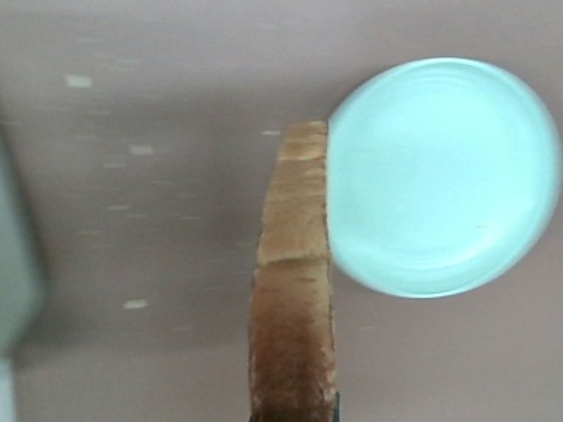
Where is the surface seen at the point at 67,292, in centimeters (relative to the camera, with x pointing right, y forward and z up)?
(-17.4, 49.6, -6.7)

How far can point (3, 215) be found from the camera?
0.379 meters

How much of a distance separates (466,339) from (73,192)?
0.364m

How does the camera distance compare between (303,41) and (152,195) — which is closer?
(303,41)

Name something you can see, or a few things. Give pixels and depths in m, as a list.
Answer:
- slice (294,301): 0.128 m

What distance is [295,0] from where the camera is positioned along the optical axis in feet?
1.414

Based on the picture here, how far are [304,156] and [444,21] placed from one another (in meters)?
0.301

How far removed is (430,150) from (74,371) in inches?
14.07

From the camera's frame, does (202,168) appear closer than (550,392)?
Yes

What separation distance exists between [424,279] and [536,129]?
0.155m

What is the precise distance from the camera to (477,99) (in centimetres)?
45.1

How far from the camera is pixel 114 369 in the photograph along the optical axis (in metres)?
0.526

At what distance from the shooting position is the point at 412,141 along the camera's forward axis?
0.461 meters

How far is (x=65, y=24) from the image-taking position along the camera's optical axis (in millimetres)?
431

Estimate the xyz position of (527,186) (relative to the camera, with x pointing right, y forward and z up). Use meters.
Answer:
(0.207, 0.477, 0.020)

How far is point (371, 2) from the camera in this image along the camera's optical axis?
17.03 inches

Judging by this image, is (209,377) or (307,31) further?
(209,377)

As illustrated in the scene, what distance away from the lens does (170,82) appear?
0.447m
